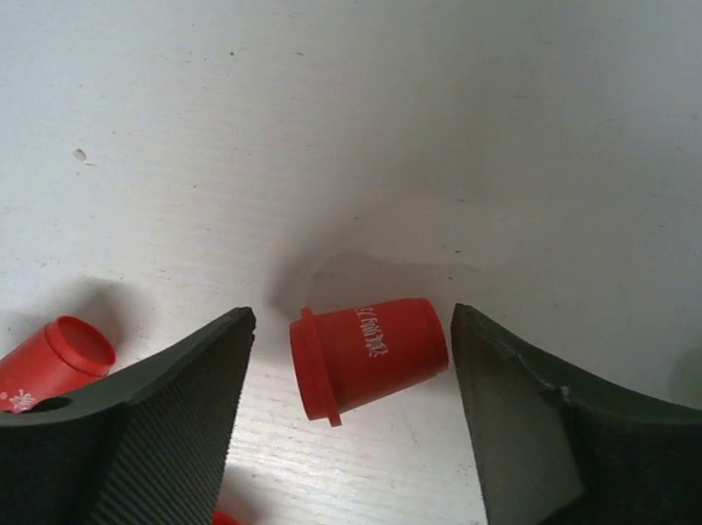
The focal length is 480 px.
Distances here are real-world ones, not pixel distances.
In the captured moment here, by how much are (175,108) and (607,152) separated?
0.14 metres

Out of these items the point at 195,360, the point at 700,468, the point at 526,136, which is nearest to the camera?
the point at 700,468

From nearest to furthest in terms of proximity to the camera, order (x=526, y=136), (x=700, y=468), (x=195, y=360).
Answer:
1. (x=700, y=468)
2. (x=195, y=360)
3. (x=526, y=136)

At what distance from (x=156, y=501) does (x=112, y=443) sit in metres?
0.02

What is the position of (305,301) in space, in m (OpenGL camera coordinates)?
(-0.015, -0.013, -0.161)

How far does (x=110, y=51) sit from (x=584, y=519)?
0.18m

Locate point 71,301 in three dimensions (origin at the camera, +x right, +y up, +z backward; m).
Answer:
(-0.099, -0.014, -0.168)

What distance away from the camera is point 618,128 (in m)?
0.15

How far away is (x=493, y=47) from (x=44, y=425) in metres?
0.15

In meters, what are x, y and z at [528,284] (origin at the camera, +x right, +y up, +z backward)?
(0.058, -0.007, -0.155)

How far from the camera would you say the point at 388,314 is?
0.14 m

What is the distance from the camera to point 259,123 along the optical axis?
15.7 centimetres

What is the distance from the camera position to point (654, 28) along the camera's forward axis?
14.5 cm

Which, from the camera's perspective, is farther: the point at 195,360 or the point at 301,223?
the point at 301,223

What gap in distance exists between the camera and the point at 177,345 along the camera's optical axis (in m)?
0.11

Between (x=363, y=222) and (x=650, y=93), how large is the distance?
99mm

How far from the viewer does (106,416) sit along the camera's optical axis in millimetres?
68

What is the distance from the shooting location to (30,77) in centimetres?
16.2

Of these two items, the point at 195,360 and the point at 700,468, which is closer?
the point at 700,468

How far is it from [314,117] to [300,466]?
0.12m

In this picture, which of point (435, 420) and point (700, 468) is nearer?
point (700, 468)

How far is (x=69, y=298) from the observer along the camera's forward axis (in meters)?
0.17

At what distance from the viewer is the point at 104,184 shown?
163mm
